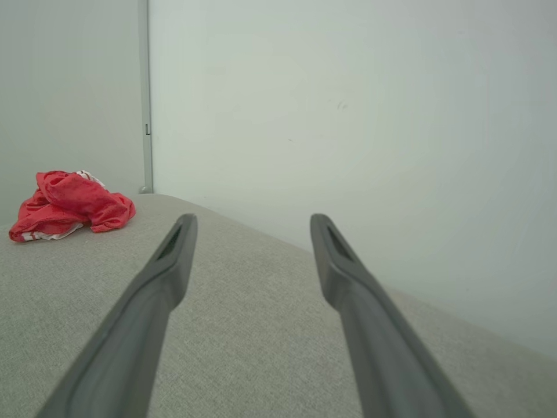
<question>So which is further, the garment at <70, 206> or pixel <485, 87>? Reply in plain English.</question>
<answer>It's pixel <485, 87>.</answer>
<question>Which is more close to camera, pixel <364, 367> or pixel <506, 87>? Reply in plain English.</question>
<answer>Looks like pixel <364, 367>.</answer>
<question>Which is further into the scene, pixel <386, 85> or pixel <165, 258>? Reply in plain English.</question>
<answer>The more distant is pixel <386, 85>.</answer>
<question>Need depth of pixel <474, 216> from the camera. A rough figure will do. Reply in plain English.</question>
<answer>Depth: 52 cm.</answer>
